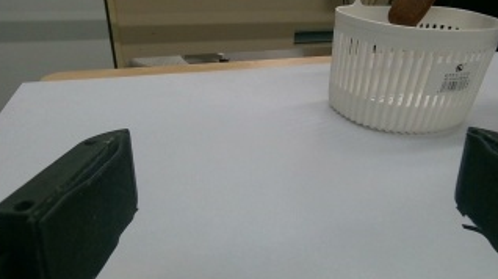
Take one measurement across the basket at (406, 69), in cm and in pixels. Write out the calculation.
Real size ≈ 14.5 cm
Edge pixels: (336, 17), (481, 79)
Size in the image = √((481 - 336)² + (79 - 17)²) = 158 px
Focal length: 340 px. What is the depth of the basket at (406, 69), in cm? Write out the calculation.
Depth = focal length × real size / size in the image = 340 × 14.5 / 158 = 31.2 cm
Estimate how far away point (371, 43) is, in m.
0.299
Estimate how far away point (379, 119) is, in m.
0.321
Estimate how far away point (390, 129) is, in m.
0.322
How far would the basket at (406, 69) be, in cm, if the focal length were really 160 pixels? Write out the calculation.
Depth = focal length × real size / size in the image = 160 × 14.5 / 158 = 14.7 cm
